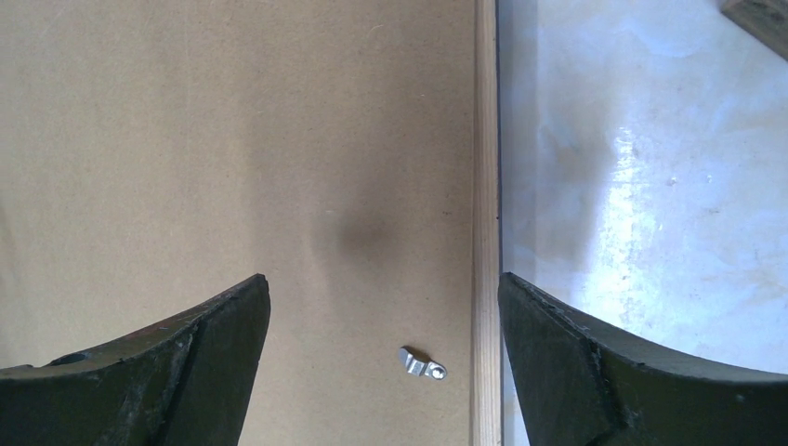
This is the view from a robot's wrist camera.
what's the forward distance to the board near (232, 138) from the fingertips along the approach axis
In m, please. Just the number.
0.069

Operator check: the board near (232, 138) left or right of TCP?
left

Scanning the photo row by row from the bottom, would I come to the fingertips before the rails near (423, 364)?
no

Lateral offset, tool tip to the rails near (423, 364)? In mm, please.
right 16

